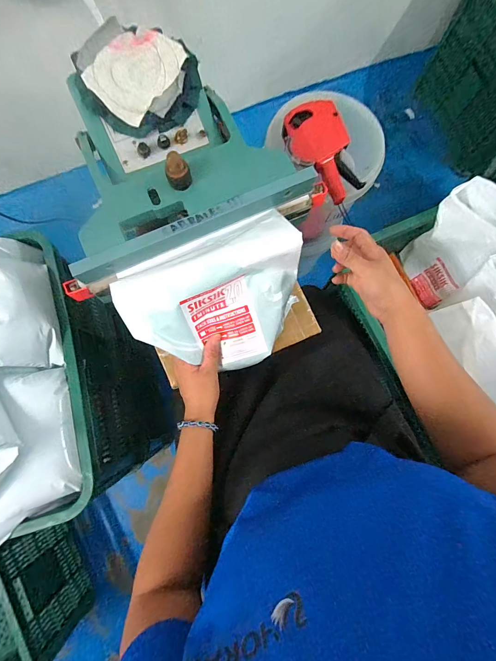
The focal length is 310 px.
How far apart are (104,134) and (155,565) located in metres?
0.545

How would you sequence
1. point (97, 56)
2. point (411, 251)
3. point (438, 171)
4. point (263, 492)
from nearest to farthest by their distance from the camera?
point (263, 492), point (97, 56), point (411, 251), point (438, 171)

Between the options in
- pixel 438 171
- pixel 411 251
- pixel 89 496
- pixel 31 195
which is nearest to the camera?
pixel 89 496

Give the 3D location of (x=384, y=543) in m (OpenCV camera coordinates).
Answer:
(0.104, 0.161, 0.234)

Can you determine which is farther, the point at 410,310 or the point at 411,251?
the point at 411,251

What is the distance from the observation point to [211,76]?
4.590ft

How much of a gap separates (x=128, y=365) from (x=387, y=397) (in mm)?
594

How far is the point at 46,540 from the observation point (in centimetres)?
89.3

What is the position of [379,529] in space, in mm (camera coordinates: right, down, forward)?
(105, 158, 247)

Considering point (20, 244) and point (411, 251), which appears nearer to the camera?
point (20, 244)

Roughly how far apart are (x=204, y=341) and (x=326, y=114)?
55.6 cm

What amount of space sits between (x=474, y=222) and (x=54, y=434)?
81.6cm

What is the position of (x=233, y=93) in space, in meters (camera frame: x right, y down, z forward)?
(-0.068, -1.123, 1.462)

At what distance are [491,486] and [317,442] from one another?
0.187 m

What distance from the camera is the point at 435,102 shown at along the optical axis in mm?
1228

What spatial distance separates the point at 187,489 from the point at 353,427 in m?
0.232

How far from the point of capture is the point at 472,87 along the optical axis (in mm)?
1105

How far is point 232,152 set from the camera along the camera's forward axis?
44.4 cm

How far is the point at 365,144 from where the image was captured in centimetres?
69.1

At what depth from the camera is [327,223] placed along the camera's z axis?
0.786 m

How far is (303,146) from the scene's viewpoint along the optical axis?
62.7 centimetres

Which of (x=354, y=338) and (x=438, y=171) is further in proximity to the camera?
(x=438, y=171)

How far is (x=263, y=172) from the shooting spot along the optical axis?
0.446 meters
